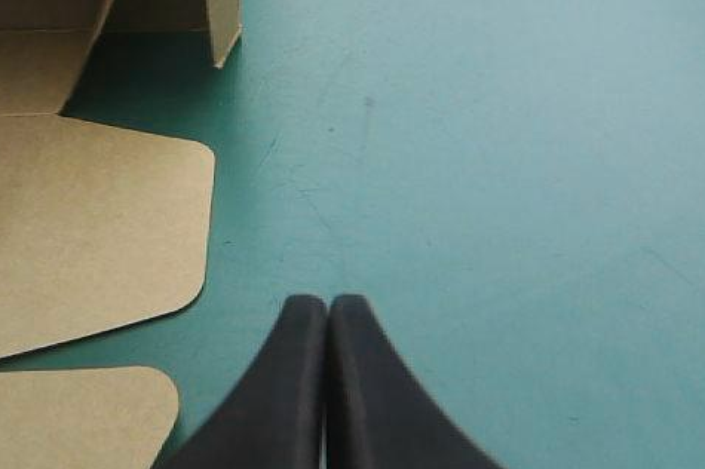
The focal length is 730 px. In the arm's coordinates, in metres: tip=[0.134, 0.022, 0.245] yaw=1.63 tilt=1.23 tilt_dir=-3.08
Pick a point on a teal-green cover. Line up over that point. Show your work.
Teal-green cover: pixel (511, 129)
Going straight down, the gripper lands: below the image
Error right in the image ≈ 0.115 m
Error up in the image ≈ 0.276 m
Image right, in the arm's axes = (cos(yaw), sin(yaw)) = (cos(1.63), sin(1.63)) = (-0.059, 0.998)
Image up, in the arm's axes = (-sin(yaw), cos(yaw)) = (-0.998, -0.059)
Move = error right × image right + error up × image up = 0.115 × (-0.059, 0.998) + 0.276 × (-0.998, -0.059) = (-0.282, 0.098) m
Goal = tip + move = (0.134, 0.022) + (-0.282, 0.098) = (-0.148, 0.120) m
Length of the move = √((-0.282)² + 0.098²) = 0.299 m
Lined up already (within 0.02 m)? 0.299 ≥ 0.02, so no
